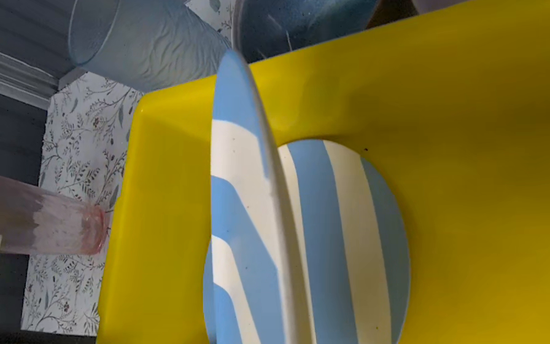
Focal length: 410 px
Guess how far the surface at column 449, row 261 is from the lens. In m, please.
Answer:
0.239
The surface at column 15, row 207 vs the surface at column 10, row 169: is the first one farther from the camera? Return a boolean.
Answer:
false
farther from camera: the surface at column 491, row 236 or the surface at column 125, row 43?
Answer:
surface at column 125, row 43
What's the camera's distance to the surface at column 365, row 220 in m?
Answer:
0.275
Find out if the surface at column 391, row 317 is farther than 0.6 metres from the camera
Return a boolean.
Answer:
false
